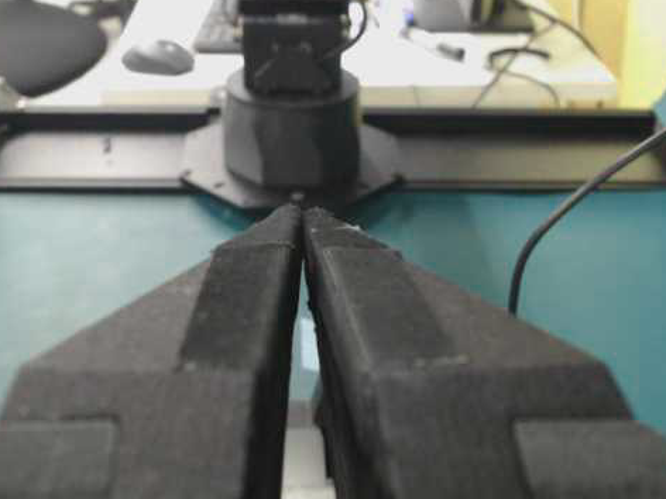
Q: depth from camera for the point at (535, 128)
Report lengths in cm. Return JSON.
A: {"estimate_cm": 95.1}
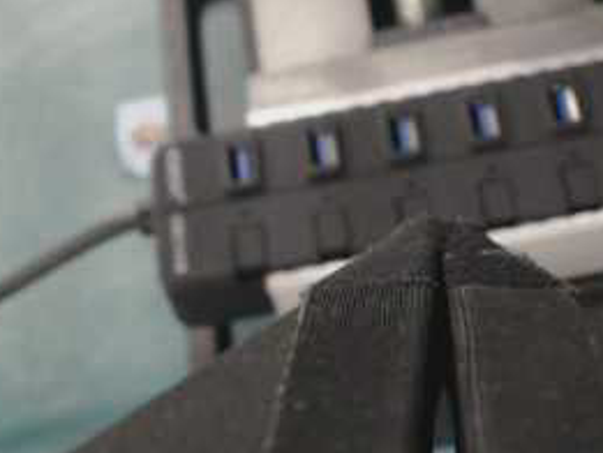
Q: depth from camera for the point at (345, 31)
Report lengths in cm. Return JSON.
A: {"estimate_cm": 43.6}
